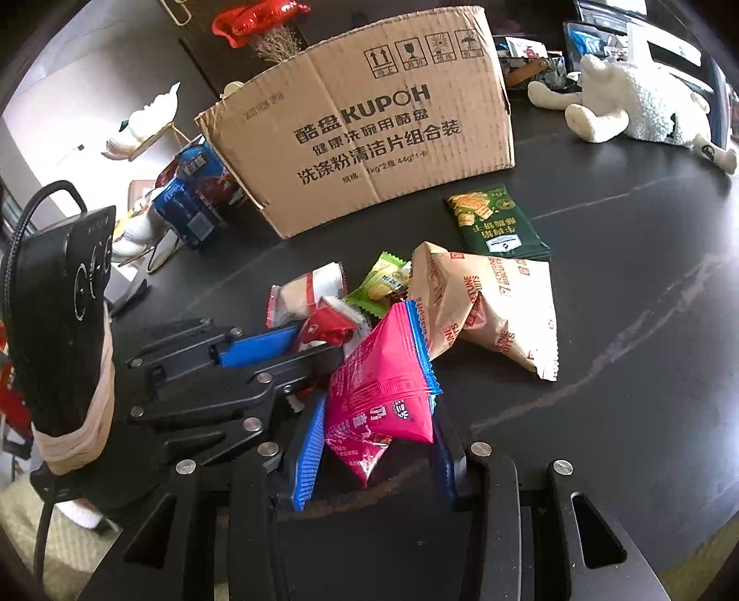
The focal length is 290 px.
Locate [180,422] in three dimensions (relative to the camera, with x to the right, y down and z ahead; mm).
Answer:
(-78, 42, 89)

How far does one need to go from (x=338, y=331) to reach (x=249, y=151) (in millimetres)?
163

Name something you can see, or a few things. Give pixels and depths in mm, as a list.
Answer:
- bright pink crinkly packet (384,393): 96 mm
- flat dark green packet (497,222): 167 mm
- little green packet (380,281): 175 mm
- puffy tan paper bag (484,305): 113 mm

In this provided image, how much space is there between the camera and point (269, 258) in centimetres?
26.1

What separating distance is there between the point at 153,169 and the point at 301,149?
9.051 ft

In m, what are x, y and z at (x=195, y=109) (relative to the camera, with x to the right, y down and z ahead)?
(-2.031, -2.375, 2.090)

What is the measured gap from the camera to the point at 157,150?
5.695ft

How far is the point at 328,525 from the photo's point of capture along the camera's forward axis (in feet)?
0.381

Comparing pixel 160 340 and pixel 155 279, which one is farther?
pixel 155 279

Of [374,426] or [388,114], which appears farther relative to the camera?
[388,114]

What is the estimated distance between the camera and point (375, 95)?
157mm

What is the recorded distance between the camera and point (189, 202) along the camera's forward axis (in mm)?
316

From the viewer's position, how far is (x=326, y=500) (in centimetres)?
12.4

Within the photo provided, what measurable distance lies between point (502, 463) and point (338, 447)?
0.066 m

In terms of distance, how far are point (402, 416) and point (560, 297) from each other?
4.55 inches

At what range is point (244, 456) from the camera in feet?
0.233

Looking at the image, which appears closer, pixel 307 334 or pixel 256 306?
pixel 307 334

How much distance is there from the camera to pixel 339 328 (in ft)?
0.502
